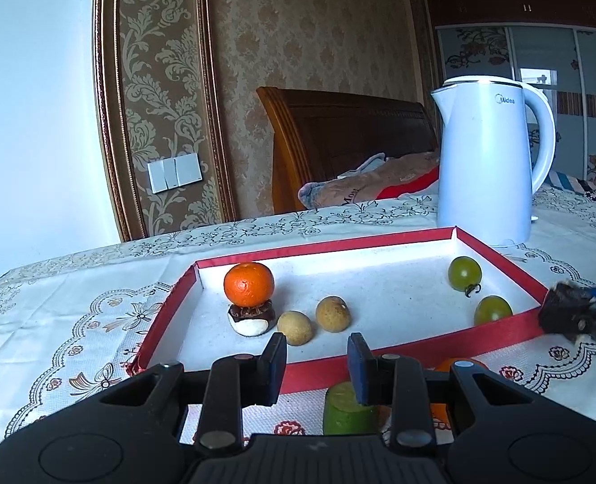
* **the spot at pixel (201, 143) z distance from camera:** 101.7 cm
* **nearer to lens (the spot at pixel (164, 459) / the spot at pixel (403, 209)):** the spot at pixel (164, 459)
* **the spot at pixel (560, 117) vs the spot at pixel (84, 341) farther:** the spot at pixel (560, 117)
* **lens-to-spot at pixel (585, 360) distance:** 17.5 cm
